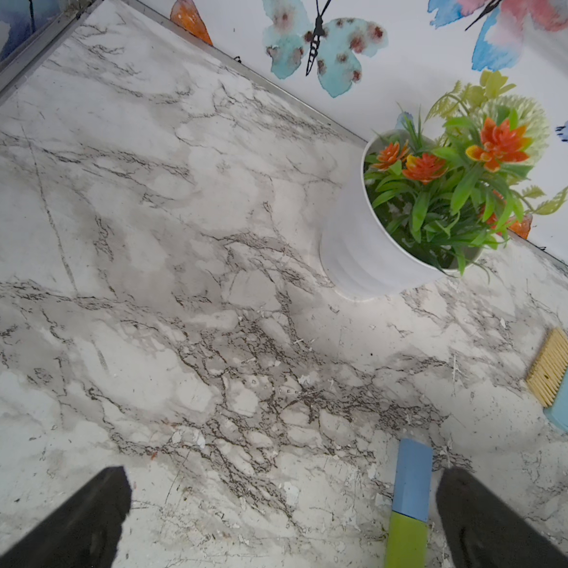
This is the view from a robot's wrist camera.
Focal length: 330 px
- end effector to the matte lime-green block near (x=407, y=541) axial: 3.9 in
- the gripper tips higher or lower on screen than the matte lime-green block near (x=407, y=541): higher
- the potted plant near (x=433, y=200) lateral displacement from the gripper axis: 4.2 in right
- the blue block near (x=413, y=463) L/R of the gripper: right
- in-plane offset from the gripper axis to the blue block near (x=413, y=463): 4.9 in right, then 7.2 in down
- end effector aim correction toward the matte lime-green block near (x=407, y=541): 4.3 in right, then 8.5 in down
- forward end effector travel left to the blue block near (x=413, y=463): 5.7 in
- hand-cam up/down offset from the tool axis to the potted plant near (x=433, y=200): 1.6 in up
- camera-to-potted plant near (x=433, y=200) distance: 9.0 in
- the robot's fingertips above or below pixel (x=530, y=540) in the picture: above
